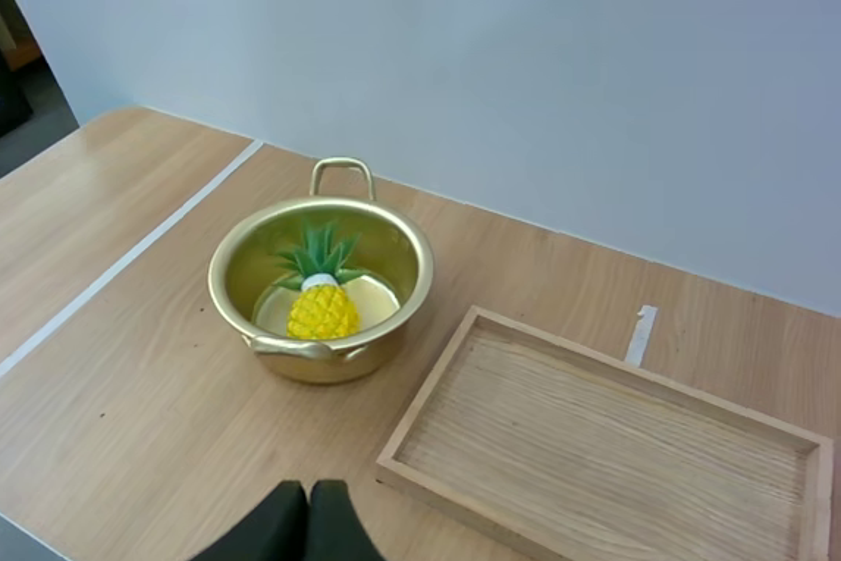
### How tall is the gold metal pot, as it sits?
It's 0.078 m tall.

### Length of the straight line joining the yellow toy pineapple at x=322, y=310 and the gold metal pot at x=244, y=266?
About 0.089 m.

